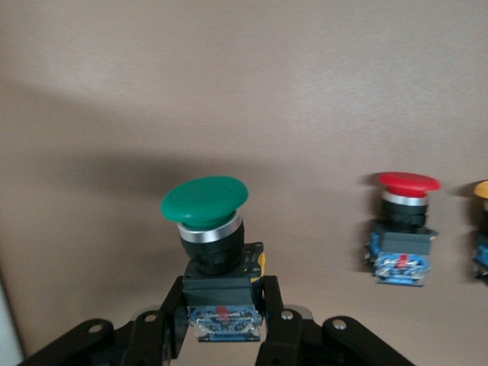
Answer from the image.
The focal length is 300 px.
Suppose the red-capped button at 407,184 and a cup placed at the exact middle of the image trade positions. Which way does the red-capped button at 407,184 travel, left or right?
left
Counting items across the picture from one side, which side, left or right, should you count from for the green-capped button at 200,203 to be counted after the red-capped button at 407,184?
right
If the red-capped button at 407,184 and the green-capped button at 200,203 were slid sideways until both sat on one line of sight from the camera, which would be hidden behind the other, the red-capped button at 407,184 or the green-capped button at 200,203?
the red-capped button
